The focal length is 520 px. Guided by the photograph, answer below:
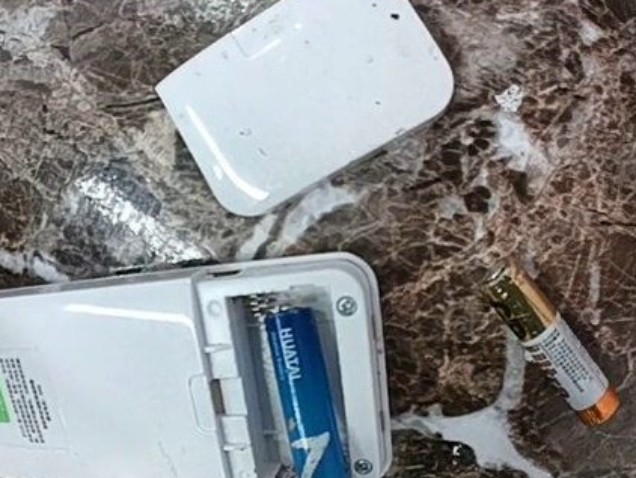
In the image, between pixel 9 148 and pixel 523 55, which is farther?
pixel 9 148

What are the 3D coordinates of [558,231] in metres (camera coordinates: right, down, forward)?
(0.052, -0.002, 0.104)

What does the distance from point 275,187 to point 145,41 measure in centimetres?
5.0

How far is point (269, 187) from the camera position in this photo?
103mm

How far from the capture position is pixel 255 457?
10.6 centimetres

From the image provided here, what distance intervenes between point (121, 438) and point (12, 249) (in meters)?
0.062

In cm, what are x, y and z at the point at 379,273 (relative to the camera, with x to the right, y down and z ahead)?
(1.3, 0.7, 11.1)

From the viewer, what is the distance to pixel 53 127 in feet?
0.393

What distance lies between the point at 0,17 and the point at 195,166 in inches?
3.06

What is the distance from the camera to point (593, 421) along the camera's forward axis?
9.8cm

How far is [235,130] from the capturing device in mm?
101

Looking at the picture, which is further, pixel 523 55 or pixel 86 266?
pixel 86 266

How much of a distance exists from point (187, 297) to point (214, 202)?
2.5cm

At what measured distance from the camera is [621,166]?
0.326ft

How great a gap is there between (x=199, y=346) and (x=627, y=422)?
0.339ft

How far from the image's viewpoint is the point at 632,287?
102 mm

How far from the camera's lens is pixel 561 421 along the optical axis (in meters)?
0.108

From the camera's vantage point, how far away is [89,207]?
0.121 m

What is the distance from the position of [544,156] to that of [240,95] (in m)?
0.065

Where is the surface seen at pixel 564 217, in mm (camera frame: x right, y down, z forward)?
(53, -5, 103)
